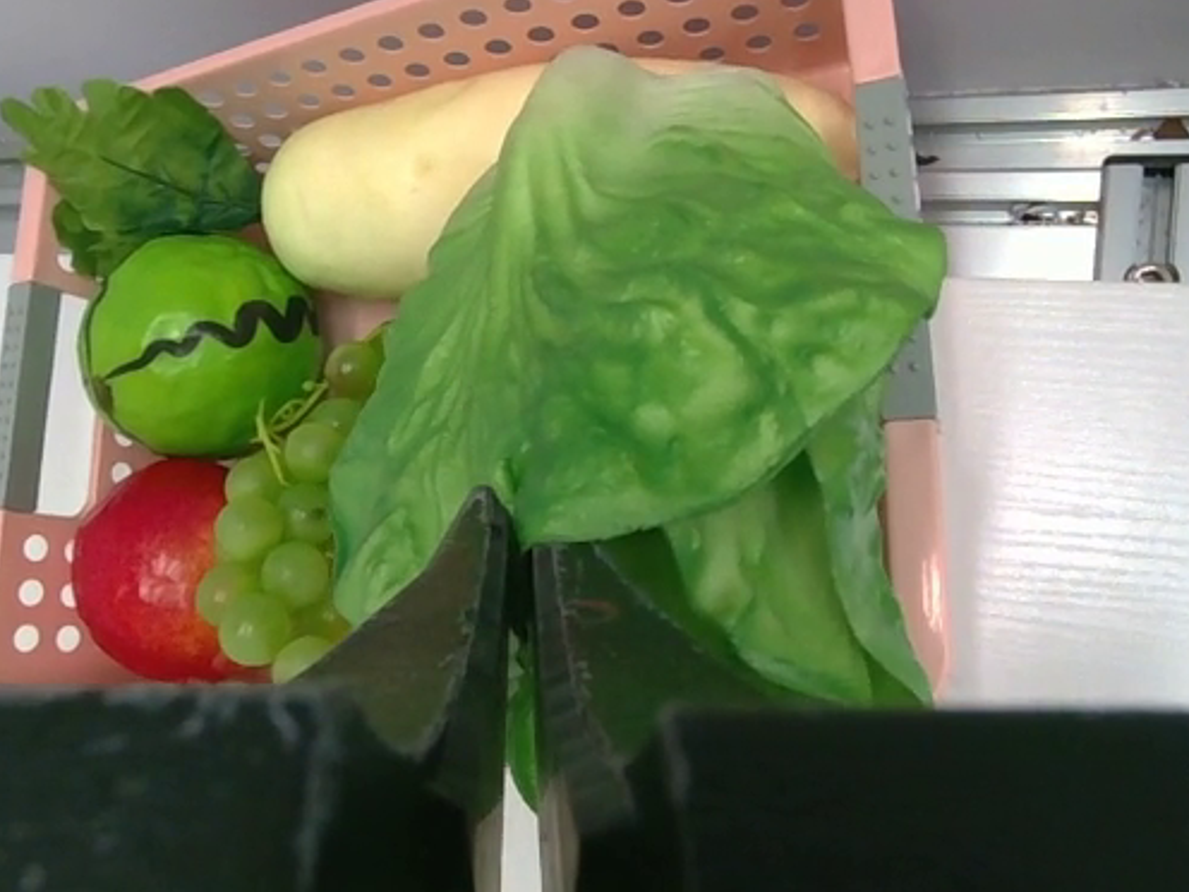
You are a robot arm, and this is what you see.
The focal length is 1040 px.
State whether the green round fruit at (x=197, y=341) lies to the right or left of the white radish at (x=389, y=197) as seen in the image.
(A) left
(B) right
A

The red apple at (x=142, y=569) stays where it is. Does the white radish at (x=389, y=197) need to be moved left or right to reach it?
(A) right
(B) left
B

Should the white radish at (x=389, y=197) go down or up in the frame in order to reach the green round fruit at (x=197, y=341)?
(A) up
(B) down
B

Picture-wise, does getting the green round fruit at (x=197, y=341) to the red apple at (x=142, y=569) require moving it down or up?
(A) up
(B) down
B

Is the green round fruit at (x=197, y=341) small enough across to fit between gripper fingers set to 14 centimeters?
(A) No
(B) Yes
B

